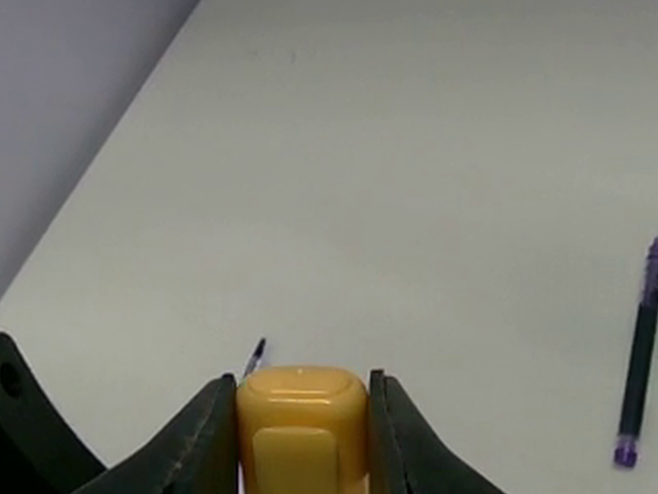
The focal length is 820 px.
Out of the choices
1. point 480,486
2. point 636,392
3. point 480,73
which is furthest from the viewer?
point 480,73

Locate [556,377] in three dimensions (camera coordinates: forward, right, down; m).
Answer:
(0.381, 0.107, 0.062)

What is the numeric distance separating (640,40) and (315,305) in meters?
0.24

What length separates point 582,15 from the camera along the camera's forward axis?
1.649ft

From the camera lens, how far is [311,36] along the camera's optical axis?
25.65 inches

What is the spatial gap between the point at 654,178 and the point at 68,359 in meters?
0.42

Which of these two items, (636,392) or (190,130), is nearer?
(636,392)

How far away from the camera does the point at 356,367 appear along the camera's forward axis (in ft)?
1.47

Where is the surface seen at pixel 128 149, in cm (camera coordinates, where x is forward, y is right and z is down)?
(71.1, -17.4, -8.4)

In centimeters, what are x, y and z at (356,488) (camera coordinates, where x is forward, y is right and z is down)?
(13.6, 0.5, 4.1)

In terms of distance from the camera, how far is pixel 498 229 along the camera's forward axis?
0.45m

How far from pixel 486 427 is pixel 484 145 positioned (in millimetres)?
179

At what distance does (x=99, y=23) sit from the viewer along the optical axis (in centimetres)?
74.8

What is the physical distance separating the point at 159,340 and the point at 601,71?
327 mm

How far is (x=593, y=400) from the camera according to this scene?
365mm

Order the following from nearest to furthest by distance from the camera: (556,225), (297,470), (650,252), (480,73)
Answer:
(297,470)
(650,252)
(556,225)
(480,73)

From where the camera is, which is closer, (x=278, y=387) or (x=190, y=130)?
(x=278, y=387)

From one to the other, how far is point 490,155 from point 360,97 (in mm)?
129

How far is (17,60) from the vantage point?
0.70 meters

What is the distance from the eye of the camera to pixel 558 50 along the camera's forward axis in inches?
19.60

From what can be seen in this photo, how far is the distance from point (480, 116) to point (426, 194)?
0.199 ft

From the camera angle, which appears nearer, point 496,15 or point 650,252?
point 650,252

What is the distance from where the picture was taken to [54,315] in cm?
63.4
